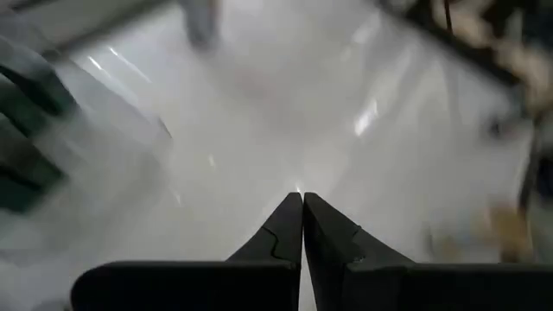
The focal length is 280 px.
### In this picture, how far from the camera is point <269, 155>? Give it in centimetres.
Its depth is about 43.1 centimetres.

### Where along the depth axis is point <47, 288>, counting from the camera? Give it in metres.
Depth: 0.304 metres.

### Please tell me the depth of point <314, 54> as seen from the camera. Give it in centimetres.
Estimated at 54.5 centimetres.

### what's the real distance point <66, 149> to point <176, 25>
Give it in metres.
Around 0.280 metres.

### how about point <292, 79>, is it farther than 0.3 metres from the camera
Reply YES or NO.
YES.

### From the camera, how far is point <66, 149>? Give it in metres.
Roughly 0.369 metres from the viewpoint.

